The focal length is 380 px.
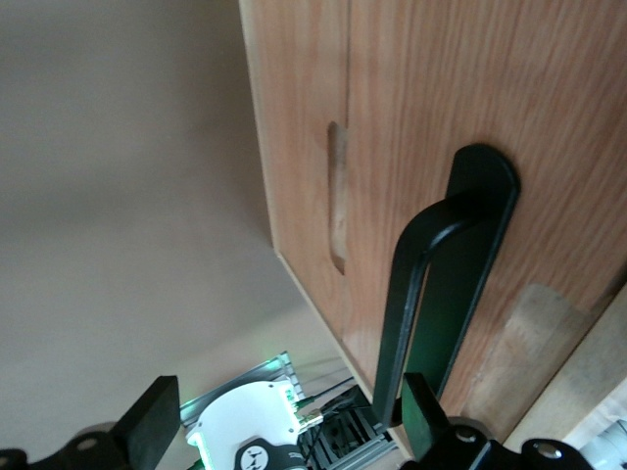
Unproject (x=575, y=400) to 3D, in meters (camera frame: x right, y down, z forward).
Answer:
(0.089, 0.055, 0.130)

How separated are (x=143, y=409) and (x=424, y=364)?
14.9cm

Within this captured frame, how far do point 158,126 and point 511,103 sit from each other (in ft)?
0.961

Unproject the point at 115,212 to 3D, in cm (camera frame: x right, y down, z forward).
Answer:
(-18.8, -2.6, 35.3)

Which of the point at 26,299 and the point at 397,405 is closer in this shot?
the point at 397,405

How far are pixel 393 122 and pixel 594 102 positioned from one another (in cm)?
8.9

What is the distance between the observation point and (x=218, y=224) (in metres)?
0.415

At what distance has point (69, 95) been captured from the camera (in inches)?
11.18

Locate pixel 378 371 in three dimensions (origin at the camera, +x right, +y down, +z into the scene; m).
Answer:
(0.033, 0.070, 0.202)

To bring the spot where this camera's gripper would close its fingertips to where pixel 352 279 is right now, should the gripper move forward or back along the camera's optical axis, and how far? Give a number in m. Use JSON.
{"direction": "forward", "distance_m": 0.119}

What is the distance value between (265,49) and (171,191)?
16.1 centimetres

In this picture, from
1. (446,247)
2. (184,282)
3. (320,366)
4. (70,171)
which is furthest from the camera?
(320,366)

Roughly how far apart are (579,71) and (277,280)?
44.3cm

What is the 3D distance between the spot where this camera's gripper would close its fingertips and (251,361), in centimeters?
46.5

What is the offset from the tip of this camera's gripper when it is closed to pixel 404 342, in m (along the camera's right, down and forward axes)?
(0.051, -0.007, 0.005)

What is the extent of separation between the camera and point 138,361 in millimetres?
482

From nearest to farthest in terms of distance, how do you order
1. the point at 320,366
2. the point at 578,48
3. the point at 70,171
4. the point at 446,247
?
the point at 578,48 → the point at 446,247 → the point at 70,171 → the point at 320,366

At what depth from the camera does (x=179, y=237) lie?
402 millimetres

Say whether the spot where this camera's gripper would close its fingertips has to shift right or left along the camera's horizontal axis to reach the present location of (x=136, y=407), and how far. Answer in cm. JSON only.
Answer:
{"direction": "left", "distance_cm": 4.5}

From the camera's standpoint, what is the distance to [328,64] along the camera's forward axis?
0.212m

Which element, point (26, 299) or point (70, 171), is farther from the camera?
point (26, 299)

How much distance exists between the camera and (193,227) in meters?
0.402

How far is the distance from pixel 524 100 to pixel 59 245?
0.382m

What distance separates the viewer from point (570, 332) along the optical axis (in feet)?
0.415

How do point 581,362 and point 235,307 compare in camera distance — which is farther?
point 235,307

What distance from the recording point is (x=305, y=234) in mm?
353

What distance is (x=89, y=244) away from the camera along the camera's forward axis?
1.180ft
